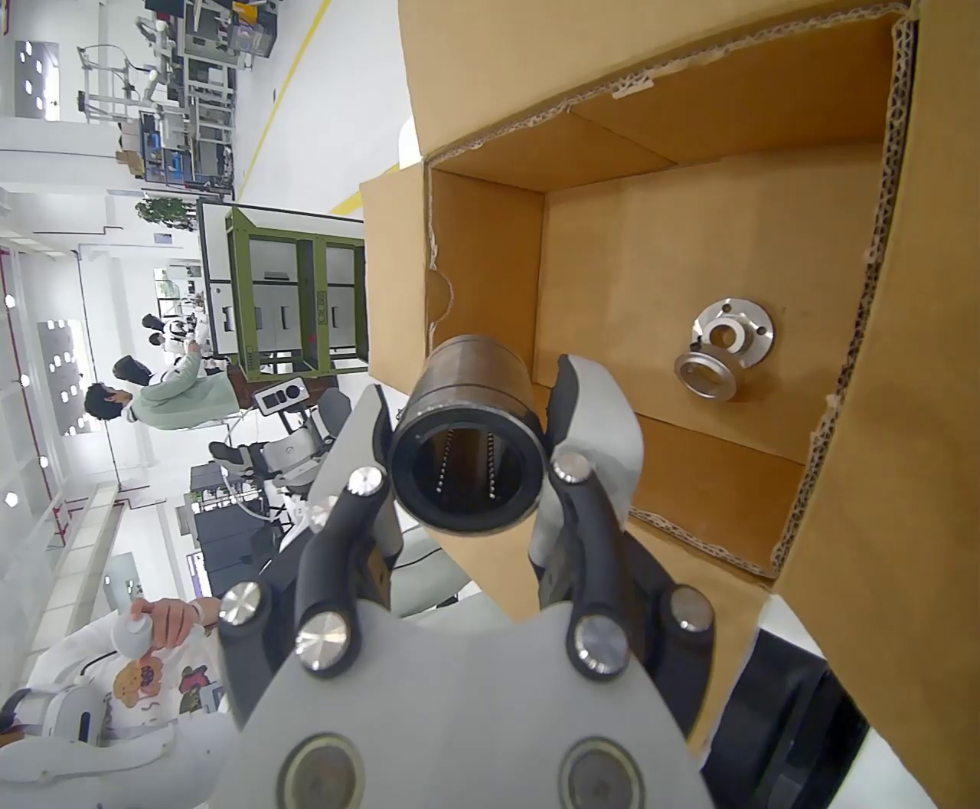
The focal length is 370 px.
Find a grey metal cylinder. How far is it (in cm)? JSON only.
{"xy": [468, 445], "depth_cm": 12.3}
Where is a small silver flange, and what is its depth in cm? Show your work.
Location: (739, 319)
Endpoints: (701, 311), (771, 346)
Size in pixels = sqrt((771 - 701)^2 + (346 - 311)^2) = 78 px
True size: about 5.7 cm
Depth = focal length * true size / size in pixels = 370 * 5.7 / 78 = 27.0 cm
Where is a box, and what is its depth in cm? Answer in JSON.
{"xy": [624, 167], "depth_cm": 30.1}
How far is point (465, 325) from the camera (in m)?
0.378
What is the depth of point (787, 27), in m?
0.117
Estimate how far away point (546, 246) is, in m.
0.415
